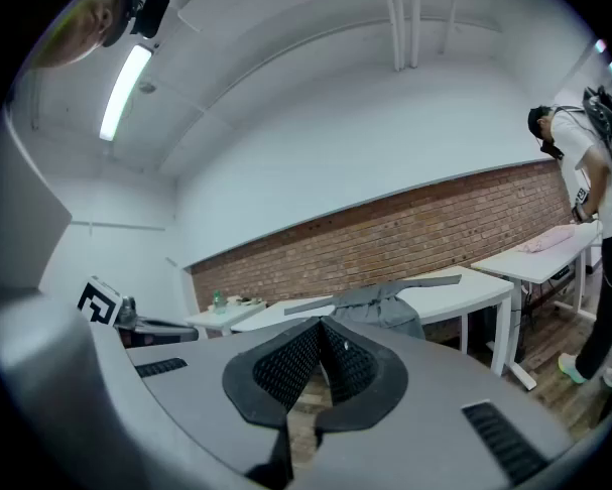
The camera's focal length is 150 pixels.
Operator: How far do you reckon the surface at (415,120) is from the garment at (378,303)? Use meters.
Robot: 1.483 meters
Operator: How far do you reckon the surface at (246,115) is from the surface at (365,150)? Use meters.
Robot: 1.713 meters
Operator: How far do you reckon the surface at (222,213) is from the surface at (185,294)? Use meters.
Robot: 1.635 meters
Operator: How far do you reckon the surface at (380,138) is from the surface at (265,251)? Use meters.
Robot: 1.535 meters
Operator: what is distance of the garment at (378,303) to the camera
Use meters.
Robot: 0.704 meters
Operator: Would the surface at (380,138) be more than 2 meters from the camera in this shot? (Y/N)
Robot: N
